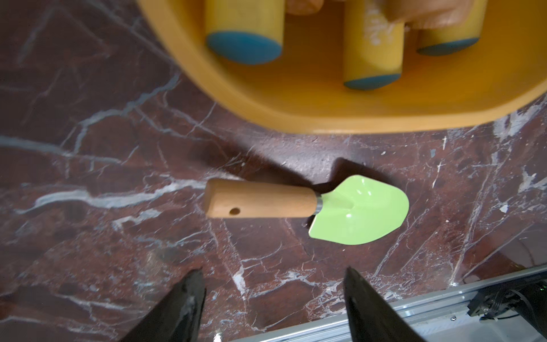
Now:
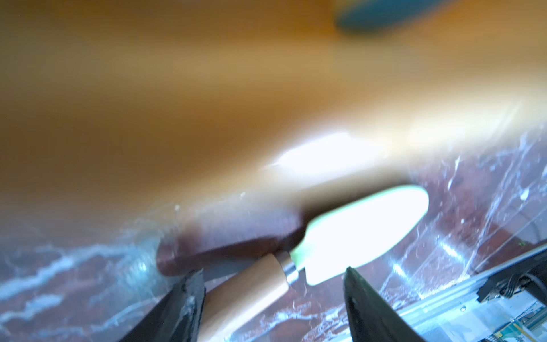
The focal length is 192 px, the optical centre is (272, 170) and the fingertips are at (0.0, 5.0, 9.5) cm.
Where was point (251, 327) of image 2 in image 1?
[267, 279]
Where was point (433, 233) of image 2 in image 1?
[421, 226]
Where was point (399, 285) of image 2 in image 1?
[391, 273]
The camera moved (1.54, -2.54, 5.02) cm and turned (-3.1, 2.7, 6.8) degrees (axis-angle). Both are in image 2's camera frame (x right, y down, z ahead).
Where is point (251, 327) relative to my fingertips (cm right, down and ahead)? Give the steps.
Same point in image 1: (267, 279)
Lens distortion: small
With the camera's turn undone = (267, 279) rotated by (3.1, -2.7, -6.8) degrees = (270, 266)
Shift in y = 266 − 327 = -61 px
Pixels from centre = 266 − 170 = 96 px
Depth = (focal length × move down − pixels from centre × move ahead) ÷ shift = (192 × (-2.54) − 96 × 5.02) ÷ (-61) = (-487.68 − 481.92) ÷ (-61) = -969.6 ÷ (-61) = 15.9 cm
Right of the camera ≈ -1.8 cm
Down from the camera ≈ 12.2 cm
From the fingertips = (right, down, depth) − fingertips = (-1.8, 12.2, 15.9) − (0.0, 5.0, 9.5) = (-1.8, 7.2, 6.4) cm
Is that point where the fingertips would close? no
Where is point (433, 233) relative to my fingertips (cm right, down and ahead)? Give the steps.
Same point in image 1: (421, 226)
Lens distortion: small
With the camera's turn undone = (421, 226) rotated by (3.1, -2.7, -6.8) degrees = (410, 197)
Shift in y = 197 − 233 = -36 px
Pixels from centre = 197 − 170 = 27 px
Depth = (focal length × move down − pixels from centre × move ahead) ÷ shift = (192 × (-2.54) − 27 × 5.02) ÷ (-36) = (-487.68 − 135.54) ÷ (-36) = -623.22 ÷ (-36) = 17.3 cm
Right of the camera ≈ 14.5 cm
Down from the camera ≈ 5.3 cm
From the fingertips = (right, down, depth) − fingertips = (14.5, 5.3, 17.3) − (0.0, 5.0, 9.5) = (14.5, 0.3, 7.8) cm
Is that point where the fingertips would close? no
